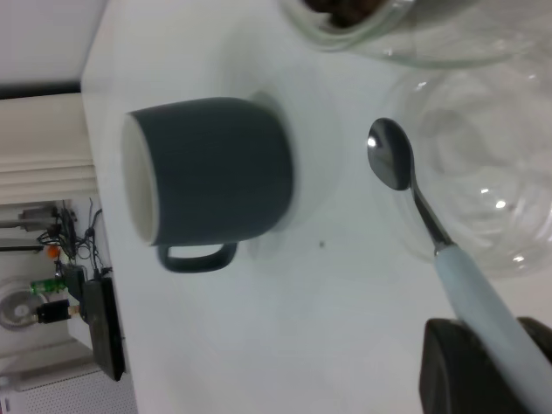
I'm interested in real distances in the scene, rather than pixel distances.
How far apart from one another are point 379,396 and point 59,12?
0.59 m

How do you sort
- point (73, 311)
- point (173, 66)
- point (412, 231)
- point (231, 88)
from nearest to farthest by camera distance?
point (412, 231) < point (231, 88) < point (173, 66) < point (73, 311)

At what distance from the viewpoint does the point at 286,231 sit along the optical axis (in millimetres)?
342

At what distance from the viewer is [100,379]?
2.48 meters

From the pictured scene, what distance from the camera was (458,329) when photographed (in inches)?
4.54

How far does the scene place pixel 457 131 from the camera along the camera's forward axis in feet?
0.69

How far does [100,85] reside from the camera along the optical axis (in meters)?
0.75

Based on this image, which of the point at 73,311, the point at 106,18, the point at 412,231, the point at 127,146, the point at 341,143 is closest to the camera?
the point at 412,231

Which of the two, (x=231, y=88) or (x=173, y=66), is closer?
(x=231, y=88)

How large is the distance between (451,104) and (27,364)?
9.472 feet

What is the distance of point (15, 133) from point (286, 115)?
65.9cm

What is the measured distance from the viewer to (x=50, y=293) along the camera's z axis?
2253 millimetres

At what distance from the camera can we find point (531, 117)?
0.18 meters

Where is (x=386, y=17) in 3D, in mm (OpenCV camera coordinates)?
(26, -44, 126)

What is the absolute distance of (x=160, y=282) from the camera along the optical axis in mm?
631

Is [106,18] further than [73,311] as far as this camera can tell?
No

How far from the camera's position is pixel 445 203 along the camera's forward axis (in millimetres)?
221

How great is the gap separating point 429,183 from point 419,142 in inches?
0.71

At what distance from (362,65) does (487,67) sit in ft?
0.23

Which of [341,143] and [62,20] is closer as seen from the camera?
[341,143]

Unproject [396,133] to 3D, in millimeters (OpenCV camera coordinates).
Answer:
(44, -27, 198)

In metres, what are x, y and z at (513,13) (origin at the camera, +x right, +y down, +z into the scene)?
(0.079, -0.064, 0.179)

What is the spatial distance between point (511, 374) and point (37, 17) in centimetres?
69.0
